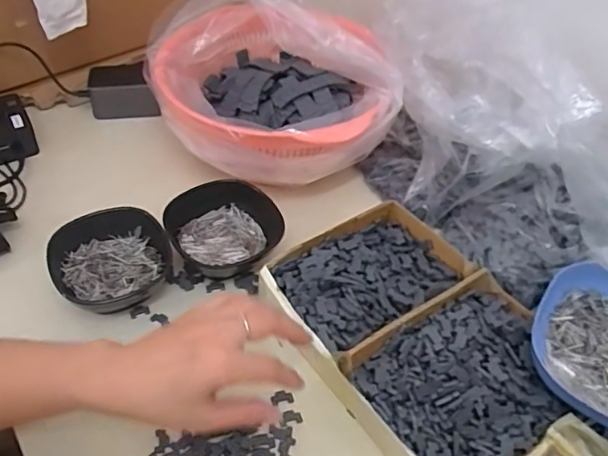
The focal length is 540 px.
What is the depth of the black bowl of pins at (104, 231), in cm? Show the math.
Endpoints: (45, 258), (173, 258)
True size ≈ 12.1 cm
Size in the image = 173 - 45 = 128 px
Depth = focal length · true size / size in the image = 540 · 12.1 / 128 = 51.0 cm
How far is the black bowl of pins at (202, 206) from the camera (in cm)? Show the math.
Endpoints: (180, 255), (268, 196)
True size ≈ 10.6 cm
Size in the image = √((268 - 180)² + (255 - 196)²) = 106 px
Depth = focal length · true size / size in the image = 540 · 10.6 / 106 = 54.0 cm
